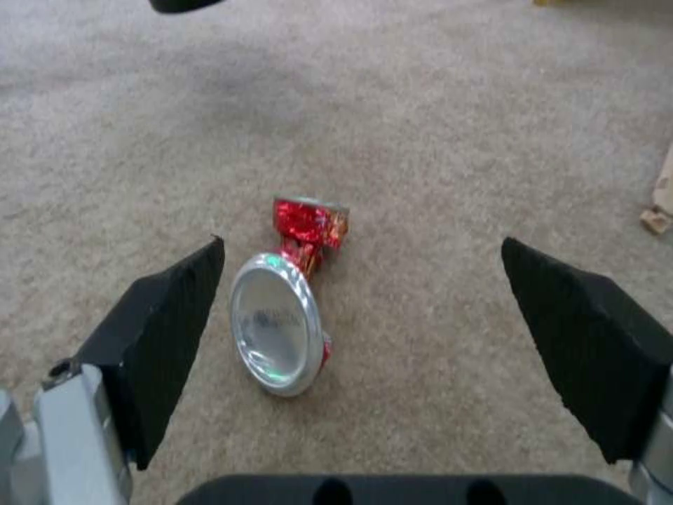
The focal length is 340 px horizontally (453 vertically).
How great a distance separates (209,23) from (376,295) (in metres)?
0.54

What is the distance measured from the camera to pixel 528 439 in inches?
6.94

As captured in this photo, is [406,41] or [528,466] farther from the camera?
[406,41]

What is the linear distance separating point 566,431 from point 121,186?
13.72 inches

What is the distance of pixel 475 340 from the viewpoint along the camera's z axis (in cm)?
21.1

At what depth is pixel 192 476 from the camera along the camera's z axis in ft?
0.54

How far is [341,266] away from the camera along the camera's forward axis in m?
0.24

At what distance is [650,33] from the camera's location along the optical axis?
670mm

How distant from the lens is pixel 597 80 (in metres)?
0.49

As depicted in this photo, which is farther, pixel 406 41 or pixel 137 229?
pixel 406 41

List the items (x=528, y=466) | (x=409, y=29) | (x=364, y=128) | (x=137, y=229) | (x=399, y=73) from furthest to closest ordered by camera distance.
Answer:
(x=409, y=29) > (x=399, y=73) > (x=364, y=128) > (x=137, y=229) > (x=528, y=466)

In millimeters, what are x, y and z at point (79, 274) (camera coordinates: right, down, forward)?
(-179, 12, 234)

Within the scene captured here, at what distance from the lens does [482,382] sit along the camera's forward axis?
0.638ft

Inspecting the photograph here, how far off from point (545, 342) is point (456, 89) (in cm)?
40.2

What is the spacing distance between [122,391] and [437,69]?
0.51 metres

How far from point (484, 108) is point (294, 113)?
23.0 cm

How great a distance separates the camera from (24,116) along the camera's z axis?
362 mm

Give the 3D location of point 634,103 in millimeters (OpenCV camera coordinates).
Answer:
(384, -145, 445)

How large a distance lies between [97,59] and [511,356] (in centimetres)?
57.0

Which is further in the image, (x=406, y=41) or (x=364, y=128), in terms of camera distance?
(x=406, y=41)

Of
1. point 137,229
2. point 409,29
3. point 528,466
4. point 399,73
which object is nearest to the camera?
point 528,466

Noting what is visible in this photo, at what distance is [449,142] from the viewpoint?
360 millimetres

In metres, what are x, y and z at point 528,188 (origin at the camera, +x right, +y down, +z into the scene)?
(0.174, -0.044, 0.314)
